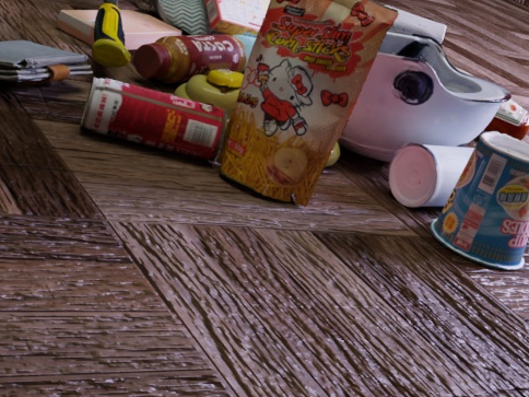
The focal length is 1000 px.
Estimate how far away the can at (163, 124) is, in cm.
96.7
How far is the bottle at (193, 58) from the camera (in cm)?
122.6
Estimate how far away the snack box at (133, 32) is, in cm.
132.1
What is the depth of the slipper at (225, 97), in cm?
108.0
